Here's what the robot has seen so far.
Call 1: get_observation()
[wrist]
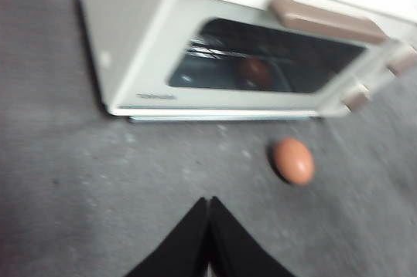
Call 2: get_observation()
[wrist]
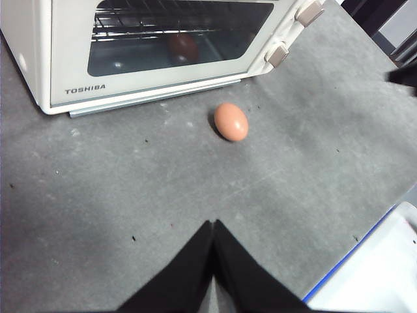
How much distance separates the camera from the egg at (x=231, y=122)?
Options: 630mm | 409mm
409mm
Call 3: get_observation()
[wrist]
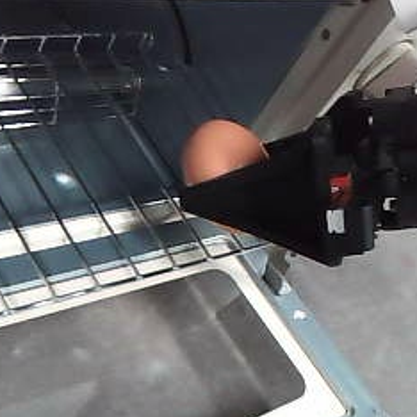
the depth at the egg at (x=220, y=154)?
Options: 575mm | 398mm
398mm
